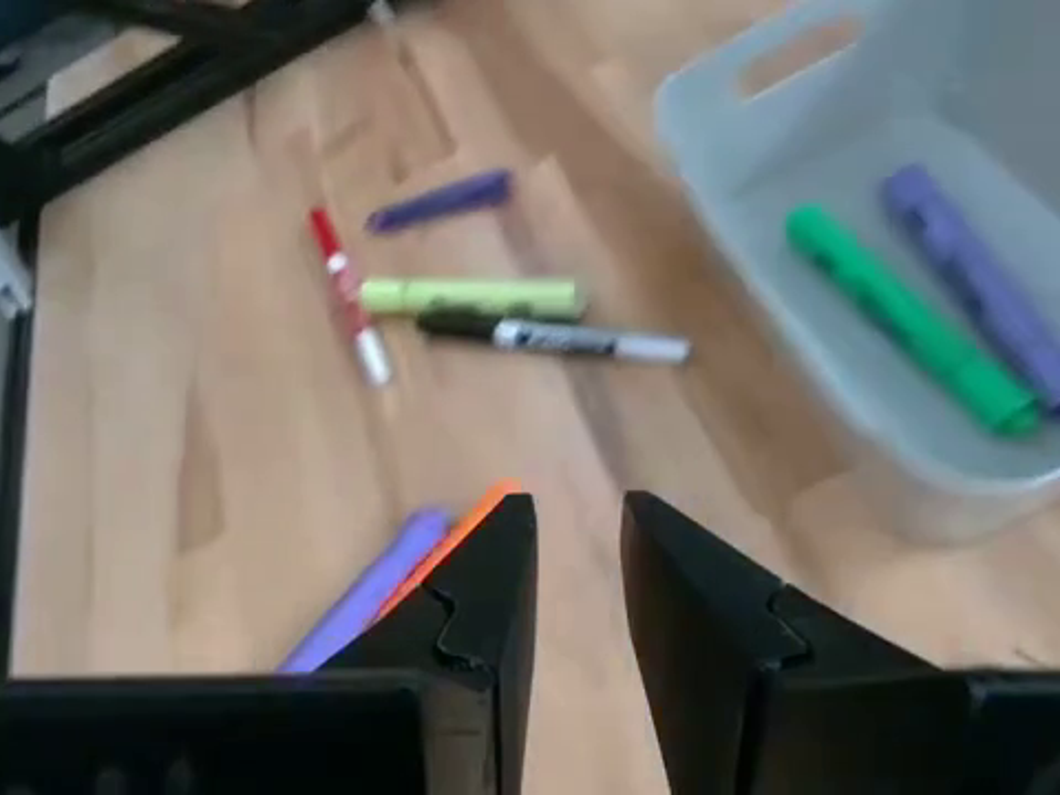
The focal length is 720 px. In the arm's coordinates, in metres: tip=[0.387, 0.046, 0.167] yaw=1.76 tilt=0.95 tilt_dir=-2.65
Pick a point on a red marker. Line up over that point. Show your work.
Red marker: pixel (374, 361)
Where the gripper would land: (738, 687)
Error right in the picture ≈ -0.153 m
Error up in the picture ≈ 0.159 m
Picture right, in the arm's axes = (cos(yaw), sin(yaw)) = (cos(1.76), sin(1.76)) = (-0.188, 0.982)
Picture up, in the arm's axes = (-sin(yaw), cos(yaw)) = (-0.982, -0.188)
Move = error right * picture right + error up * picture up = -0.153 * (-0.188, 0.982) + 0.159 * (-0.982, -0.188) = (-0.127, -0.180) m
Target = tip + move = (0.387, 0.046) + (-0.127, -0.180) = (0.260, -0.134) m
Length of the move = sqrt((-0.127)^2 + (-0.180)^2) = 0.220 m
Lined up already (within 0.02 m)? 0.220 >= 0.02, so no
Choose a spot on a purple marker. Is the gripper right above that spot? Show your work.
Purple marker: pixel (482, 191)
Where the gripper would land: (738, 687)
Error right in the picture ≈ -0.095 m
Error up in the picture ≈ 0.257 m
Picture right, in the arm's axes = (cos(yaw), sin(yaw)) = (cos(1.76), sin(1.76)) = (-0.188, 0.982)
Picture up, in the arm's axes = (-sin(yaw), cos(yaw)) = (-0.982, -0.188)
Move = error right * picture right + error up * picture up = -0.095 * (-0.188, 0.982) + 0.257 * (-0.982, -0.188) = (-0.235, -0.142) m
Target = tip + move = (0.387, 0.046) + (-0.235, -0.142) = (0.152, -0.096) m
Length of the move = sqrt((-0.235)^2 + (-0.142)^2) = 0.275 m
Lined up (within 0.02 m)? 0.275 >= 0.02, so no
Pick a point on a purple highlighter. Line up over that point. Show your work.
Purple highlighter: pixel (997, 305)
Where the gripper would land: (738, 687)
Error right in the picture ≈ 0.113 m
Error up in the picture ≈ 0.123 m
Picture right, in the arm's axes = (cos(yaw), sin(yaw)) = (cos(1.76), sin(1.76)) = (-0.188, 0.982)
Picture up, in the arm's axes = (-sin(yaw), cos(yaw)) = (-0.982, -0.188)
Move = error right * picture right + error up * picture up = 0.113 * (-0.188, 0.982) + 0.123 * (-0.982, -0.188) = (-0.142, 0.088) m
Target = tip + move = (0.387, 0.046) + (-0.142, 0.088) = (0.245, 0.134) m
Length of the move = sqrt((-0.142)^2 + 0.088^2) = 0.167 m
Lined up already (within 0.02 m)? 0.167 >= 0.02, so no
